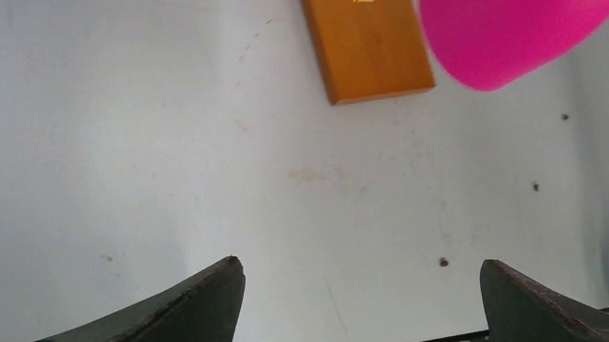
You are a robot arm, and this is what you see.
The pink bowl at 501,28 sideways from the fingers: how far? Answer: 7.0 cm to the right.
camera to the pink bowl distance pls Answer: 20.2 cm.
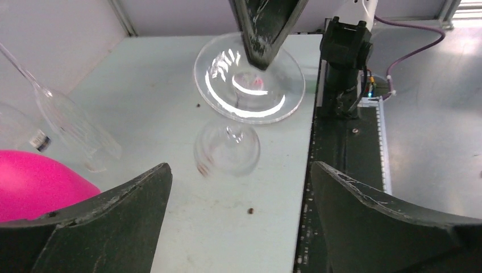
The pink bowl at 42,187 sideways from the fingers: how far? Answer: 16.0 cm to the left.
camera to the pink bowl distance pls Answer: 19.6 cm.
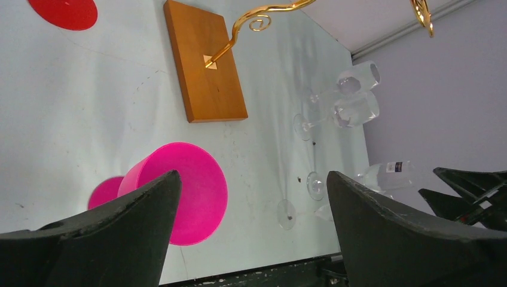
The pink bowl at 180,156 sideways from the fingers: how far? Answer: 6.6 cm to the left.
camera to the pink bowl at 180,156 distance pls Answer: 23.4 cm.
